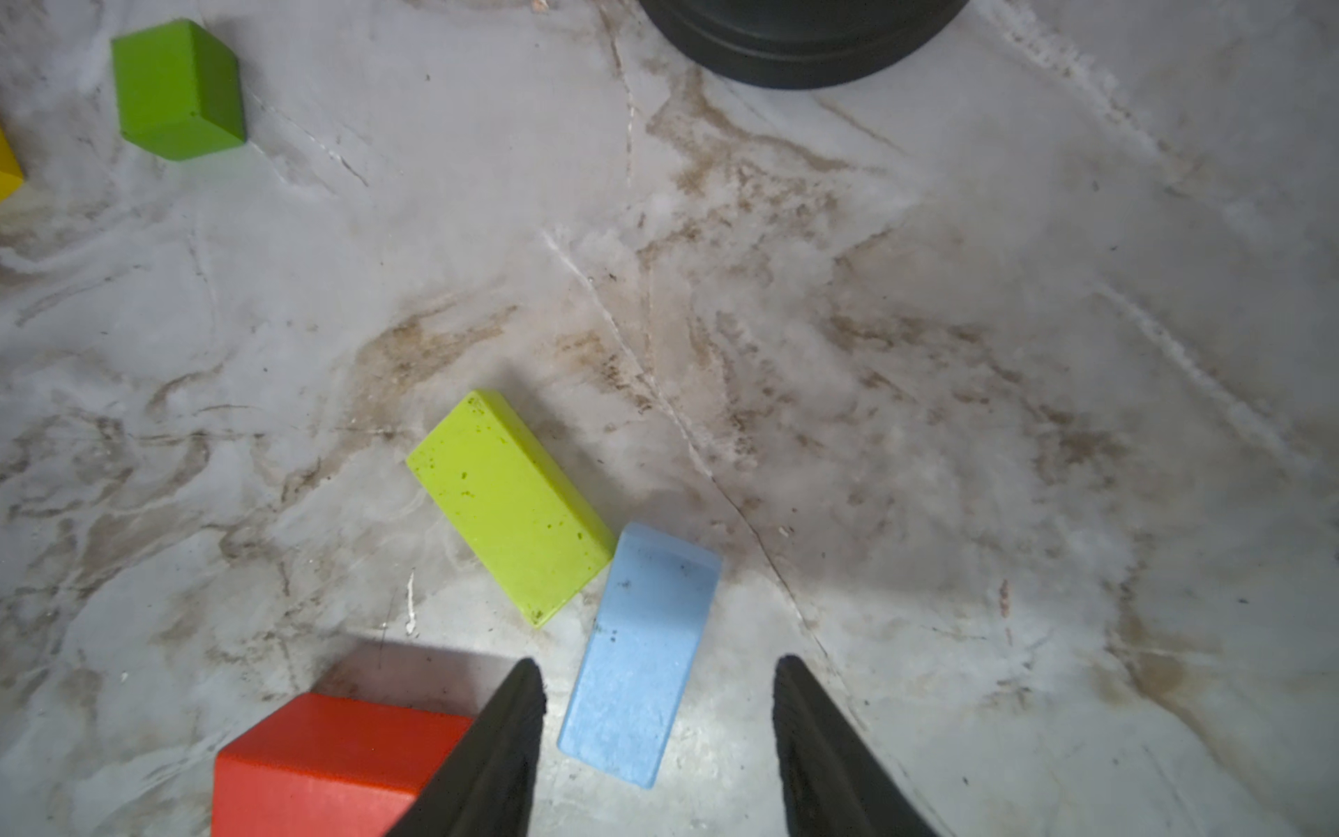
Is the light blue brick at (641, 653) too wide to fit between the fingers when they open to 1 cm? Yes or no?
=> Yes
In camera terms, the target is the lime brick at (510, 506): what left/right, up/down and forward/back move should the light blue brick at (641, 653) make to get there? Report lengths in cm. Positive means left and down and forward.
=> [+3.7, -3.7, +0.4]
